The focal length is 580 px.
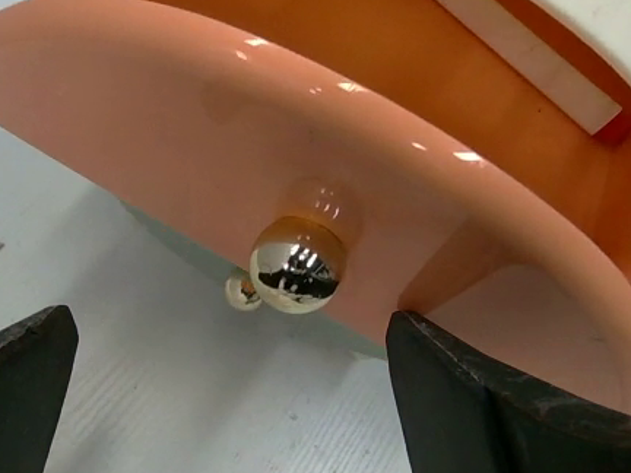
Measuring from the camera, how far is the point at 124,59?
116mm

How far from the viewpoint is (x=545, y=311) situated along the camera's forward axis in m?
0.13

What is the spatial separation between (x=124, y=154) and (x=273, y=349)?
0.21 meters

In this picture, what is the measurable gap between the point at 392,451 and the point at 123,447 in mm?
155

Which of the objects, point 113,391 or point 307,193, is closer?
point 307,193

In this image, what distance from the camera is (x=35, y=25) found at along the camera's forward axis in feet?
0.40

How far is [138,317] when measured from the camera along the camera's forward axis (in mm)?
322

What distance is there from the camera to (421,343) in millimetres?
124

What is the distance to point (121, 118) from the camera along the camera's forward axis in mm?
134

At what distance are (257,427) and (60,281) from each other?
0.14 m

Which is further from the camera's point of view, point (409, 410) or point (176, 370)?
point (176, 370)

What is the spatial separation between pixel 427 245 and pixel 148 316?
236 mm

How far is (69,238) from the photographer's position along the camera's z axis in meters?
0.33

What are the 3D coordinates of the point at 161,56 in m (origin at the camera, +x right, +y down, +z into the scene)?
(-0.031, -0.036, 0.112)

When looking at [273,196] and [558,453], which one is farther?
[273,196]

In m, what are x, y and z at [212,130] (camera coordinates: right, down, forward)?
(-0.023, -0.023, 0.124)

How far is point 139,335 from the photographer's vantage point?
1.046ft
